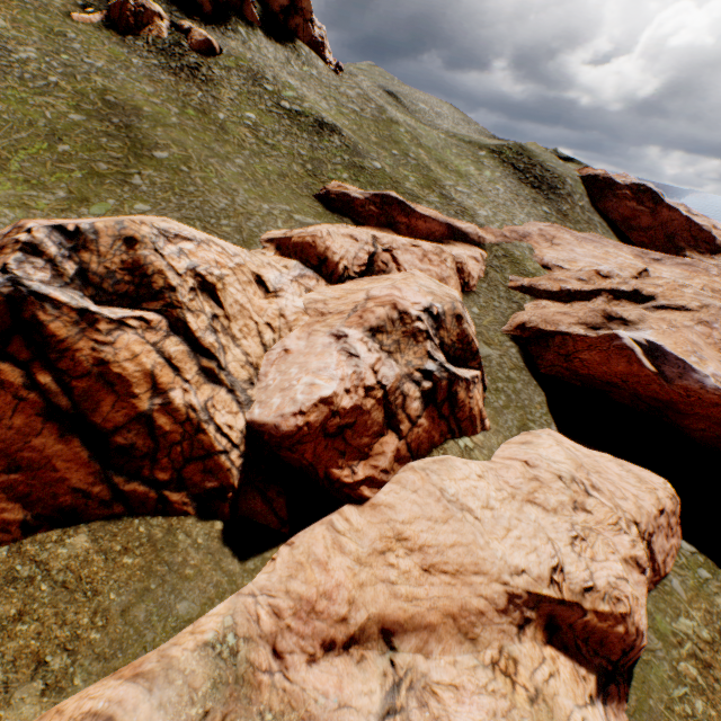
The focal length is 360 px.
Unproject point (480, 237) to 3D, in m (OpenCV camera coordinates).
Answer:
(12.70, -13.06, 38.16)

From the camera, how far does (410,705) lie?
466 inches

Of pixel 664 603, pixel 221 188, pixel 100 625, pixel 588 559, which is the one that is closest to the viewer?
pixel 100 625

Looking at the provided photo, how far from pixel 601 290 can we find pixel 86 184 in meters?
42.8

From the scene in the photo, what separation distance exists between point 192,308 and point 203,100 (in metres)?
33.8

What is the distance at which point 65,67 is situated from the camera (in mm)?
32031

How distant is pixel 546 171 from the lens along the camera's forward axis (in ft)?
186

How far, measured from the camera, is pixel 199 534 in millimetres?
14312

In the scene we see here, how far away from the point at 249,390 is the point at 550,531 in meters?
15.5

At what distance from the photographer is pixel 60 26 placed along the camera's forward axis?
35.6 m

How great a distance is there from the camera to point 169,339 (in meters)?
14.9

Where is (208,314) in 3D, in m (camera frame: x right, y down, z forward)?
(-6.97, -2.10, 16.58)

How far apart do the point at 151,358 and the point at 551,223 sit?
5389 cm

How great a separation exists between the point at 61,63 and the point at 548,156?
68.0m

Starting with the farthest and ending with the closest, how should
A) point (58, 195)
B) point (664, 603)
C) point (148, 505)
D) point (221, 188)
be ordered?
point (221, 188) > point (58, 195) > point (664, 603) > point (148, 505)

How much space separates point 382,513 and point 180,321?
470 inches

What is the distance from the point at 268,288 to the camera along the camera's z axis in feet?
73.5

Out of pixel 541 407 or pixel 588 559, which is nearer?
pixel 588 559

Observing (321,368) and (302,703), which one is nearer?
(302,703)

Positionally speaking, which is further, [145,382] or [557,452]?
[557,452]

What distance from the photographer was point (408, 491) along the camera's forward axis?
1658 cm

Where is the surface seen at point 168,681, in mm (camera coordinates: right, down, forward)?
(-5611, 9363, 10531)

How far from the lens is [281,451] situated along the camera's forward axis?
15773mm
